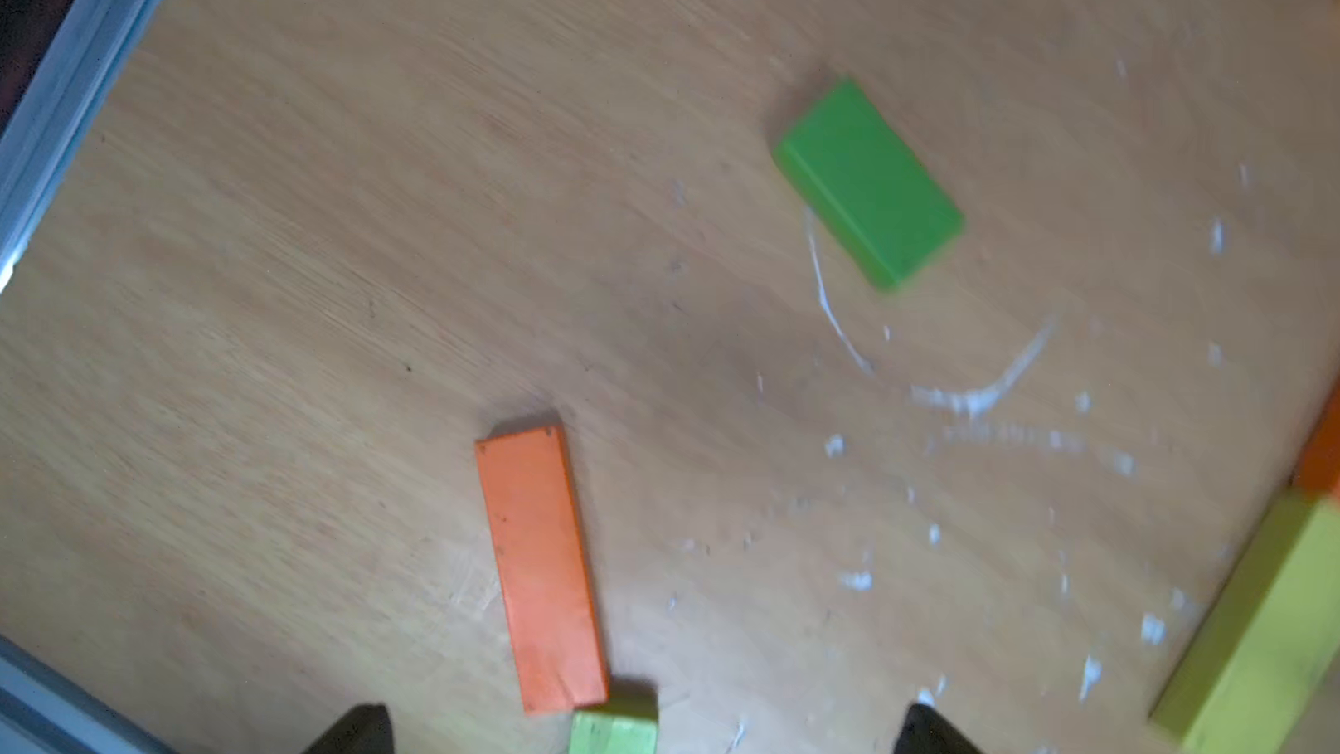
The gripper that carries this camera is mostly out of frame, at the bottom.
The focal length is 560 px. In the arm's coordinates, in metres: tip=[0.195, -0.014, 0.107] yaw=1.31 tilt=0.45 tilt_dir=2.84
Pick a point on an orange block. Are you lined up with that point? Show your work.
Orange block: pixel (524, 469)
Going straight down, the gripper lands at: (623, 563)
Offset right in the picture: about -0.033 m
Offset up in the picture: about 0.033 m
Picture right, in the arm's axes = (cos(yaw), sin(yaw)) = (cos(1.31), sin(1.31)) = (0.258, 0.966)
Picture up, in the arm's axes = (-sin(yaw), cos(yaw)) = (-0.966, 0.258)
Move = offset right * picture right + offset up * picture up = -0.033 * (0.258, 0.966) + 0.033 * (-0.966, 0.258) = (-0.040, -0.023) m
Goal = tip + move = (0.195, -0.014) + (-0.040, -0.023) = (0.155, -0.037) m
Length of the move = sqrt((-0.040)^2 + (-0.023)^2) = 0.046 m
Lined up (within 0.02 m)? 0.046 >= 0.02, so no
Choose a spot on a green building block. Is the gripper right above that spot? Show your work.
Green building block: pixel (1249, 676)
Going straight down, the gripper lands at: (623, 563)
Offset right in the picture: about 0.208 m
Offset up in the picture: about -0.032 m
Picture right, in the arm's axes = (cos(yaw), sin(yaw)) = (cos(1.31), sin(1.31)) = (0.258, 0.966)
Picture up, in the arm's axes = (-sin(yaw), cos(yaw)) = (-0.966, 0.258)
Move = offset right * picture right + offset up * picture up = 0.208 * (0.258, 0.966) + (-0.032) * (-0.966, 0.258) = (0.085, 0.193) m
Goal = tip + move = (0.195, -0.014) + (0.085, 0.193) = (0.280, 0.179) m
Length of the move = sqrt(0.085^2 + 0.193^2) = 0.211 m
Lined up (within 0.02 m)? 0.211 >= 0.02, so no
